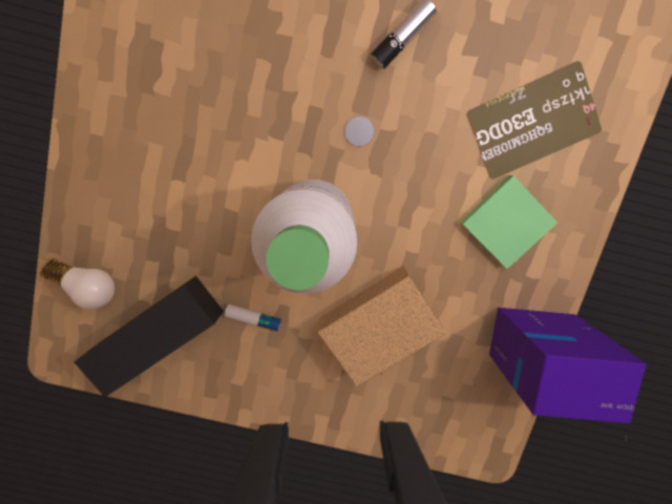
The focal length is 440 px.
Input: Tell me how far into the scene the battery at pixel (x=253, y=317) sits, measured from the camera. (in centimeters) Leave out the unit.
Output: 35.0
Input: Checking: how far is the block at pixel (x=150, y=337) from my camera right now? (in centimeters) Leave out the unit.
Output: 33.5
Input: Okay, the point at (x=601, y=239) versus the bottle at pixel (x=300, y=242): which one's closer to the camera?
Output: bottle at pixel (x=300, y=242)
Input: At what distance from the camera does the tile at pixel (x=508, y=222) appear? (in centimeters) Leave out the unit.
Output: 33.1
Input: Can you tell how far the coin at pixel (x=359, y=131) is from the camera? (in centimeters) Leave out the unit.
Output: 32.5
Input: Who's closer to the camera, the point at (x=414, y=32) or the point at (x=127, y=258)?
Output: point at (x=414, y=32)
